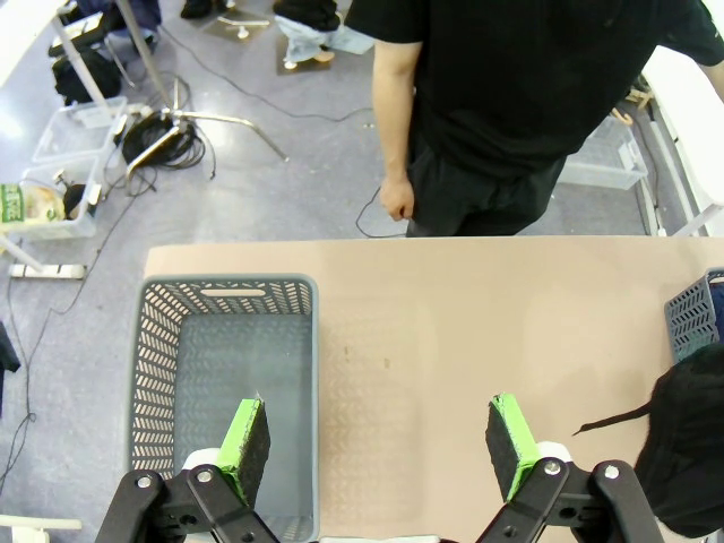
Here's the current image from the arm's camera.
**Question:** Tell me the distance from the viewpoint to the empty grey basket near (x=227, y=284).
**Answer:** 0.47 m

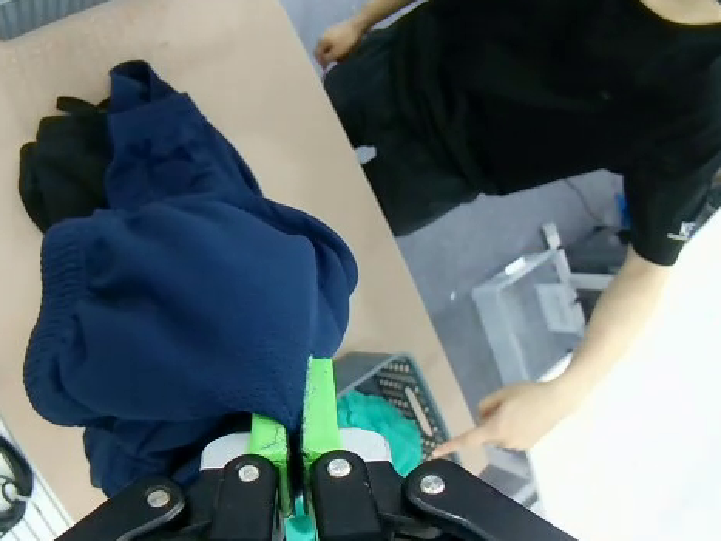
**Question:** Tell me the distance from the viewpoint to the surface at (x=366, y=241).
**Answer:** 0.82 m

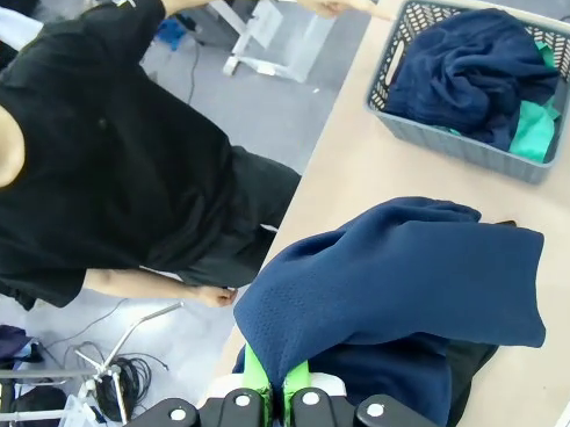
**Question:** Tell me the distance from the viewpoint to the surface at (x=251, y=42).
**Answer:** 2.06 m

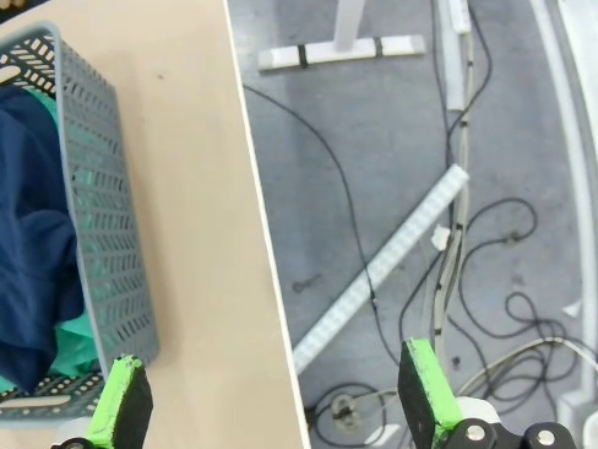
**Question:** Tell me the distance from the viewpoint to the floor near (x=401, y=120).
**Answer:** 1.29 m

